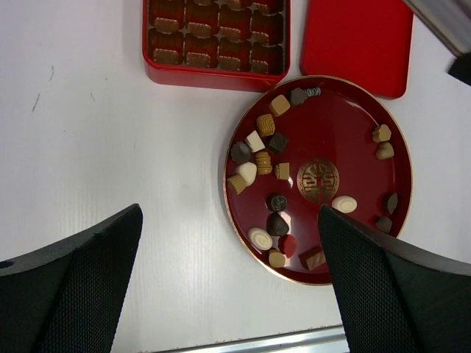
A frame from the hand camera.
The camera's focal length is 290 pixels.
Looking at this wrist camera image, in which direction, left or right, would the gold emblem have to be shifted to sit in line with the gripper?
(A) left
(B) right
A
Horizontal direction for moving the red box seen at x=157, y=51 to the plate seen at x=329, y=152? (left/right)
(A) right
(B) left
A
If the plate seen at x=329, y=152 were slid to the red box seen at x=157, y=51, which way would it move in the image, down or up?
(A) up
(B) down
A
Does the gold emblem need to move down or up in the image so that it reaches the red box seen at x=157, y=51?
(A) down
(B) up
B
